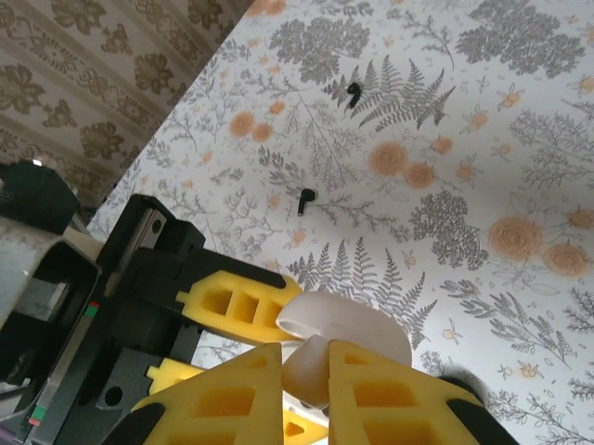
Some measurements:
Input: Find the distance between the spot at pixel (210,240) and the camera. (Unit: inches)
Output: 18.2 in
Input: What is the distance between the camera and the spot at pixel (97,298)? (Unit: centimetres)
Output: 13.3 cm
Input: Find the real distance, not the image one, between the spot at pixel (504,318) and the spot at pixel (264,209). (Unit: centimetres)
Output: 27.6 cm
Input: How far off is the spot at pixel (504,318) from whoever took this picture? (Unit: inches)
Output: 12.1 in
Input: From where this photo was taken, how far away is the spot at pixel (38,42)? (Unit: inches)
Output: 18.7 in
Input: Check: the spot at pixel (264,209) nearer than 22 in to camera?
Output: yes
